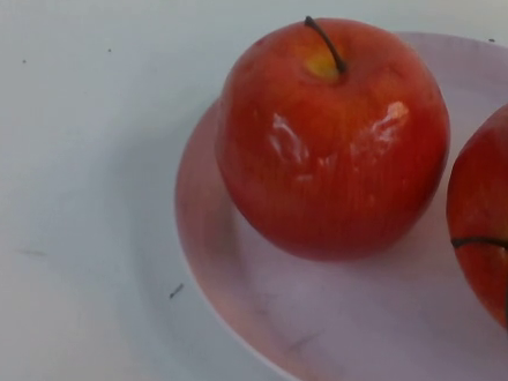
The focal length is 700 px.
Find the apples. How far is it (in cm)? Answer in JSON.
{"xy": [330, 135], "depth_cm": 20.6}
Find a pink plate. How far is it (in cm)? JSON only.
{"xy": [342, 316], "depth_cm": 23.3}
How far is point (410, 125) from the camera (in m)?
0.215
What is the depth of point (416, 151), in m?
0.216
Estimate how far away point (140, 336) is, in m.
0.229
